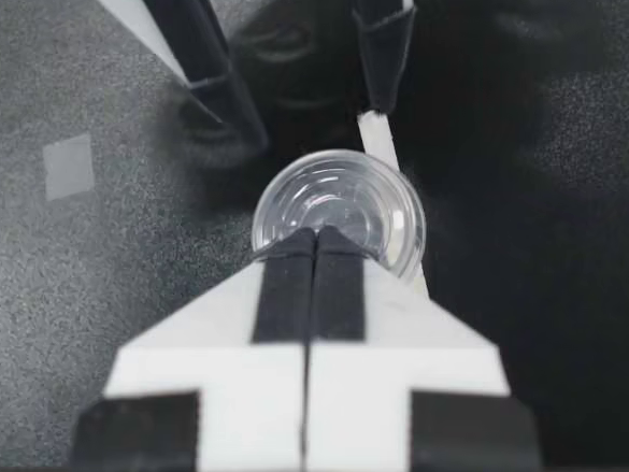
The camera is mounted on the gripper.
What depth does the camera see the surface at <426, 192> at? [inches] About 8.3in.
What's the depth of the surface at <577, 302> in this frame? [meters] Approximately 0.192m.
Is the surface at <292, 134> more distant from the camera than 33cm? no
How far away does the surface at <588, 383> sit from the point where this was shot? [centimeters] Approximately 18.7cm.
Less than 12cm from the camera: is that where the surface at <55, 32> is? no
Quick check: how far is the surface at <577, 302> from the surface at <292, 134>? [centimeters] Straight line: 10.2cm.
